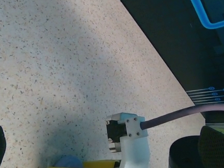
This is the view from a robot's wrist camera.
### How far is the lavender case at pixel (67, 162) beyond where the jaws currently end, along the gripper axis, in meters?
The remaining forward travel before the fingers are even with the lavender case at pixel (67, 162) is 0.111 meters.

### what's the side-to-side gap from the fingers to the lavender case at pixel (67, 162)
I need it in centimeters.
The side offset from the fingertips to the lavender case at pixel (67, 162) works out to 4.6 centimeters to the left.

